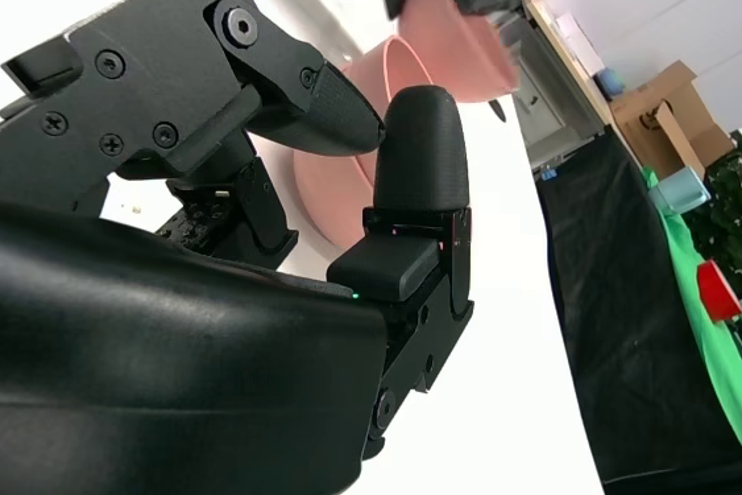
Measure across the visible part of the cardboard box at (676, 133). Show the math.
True span ≈ 41.4 cm
Endpoints: (646, 83), (703, 177)
Span in pixels = √((703 - 646)² + (177 - 83)²) = 110 px
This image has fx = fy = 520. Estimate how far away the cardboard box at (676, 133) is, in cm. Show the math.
Distance = focal length × true span / span in pixels = 520 × 41.4 / 110 = 195.7 cm
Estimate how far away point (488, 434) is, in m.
0.334
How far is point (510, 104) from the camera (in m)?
0.857
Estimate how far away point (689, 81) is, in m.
1.906
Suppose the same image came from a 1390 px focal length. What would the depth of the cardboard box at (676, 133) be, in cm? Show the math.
Distance = focal length × true span / span in pixels = 1390 × 41.4 / 110 = 523.1 cm
